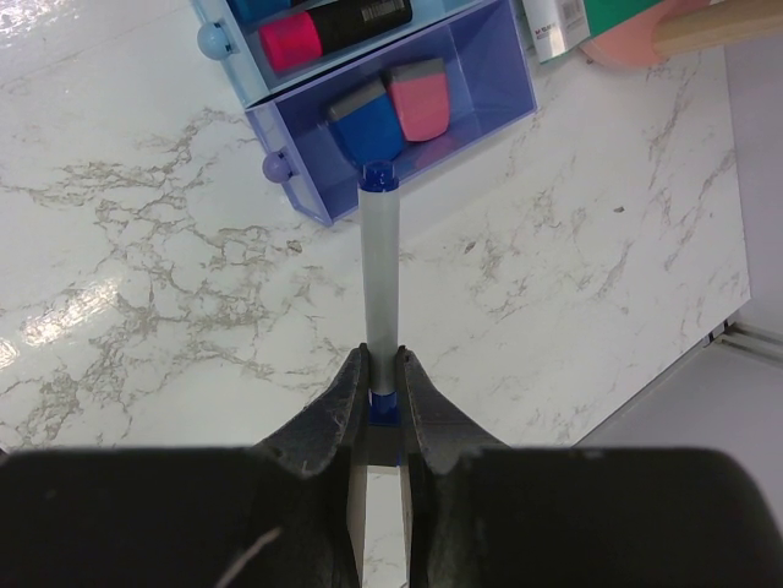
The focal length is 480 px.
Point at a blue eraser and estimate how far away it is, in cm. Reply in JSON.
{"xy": [365, 128], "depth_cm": 32.2}
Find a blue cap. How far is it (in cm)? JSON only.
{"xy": [379, 178], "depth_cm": 11.0}
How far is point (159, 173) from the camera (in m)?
0.301
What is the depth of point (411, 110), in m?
0.332
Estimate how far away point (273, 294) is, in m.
0.351
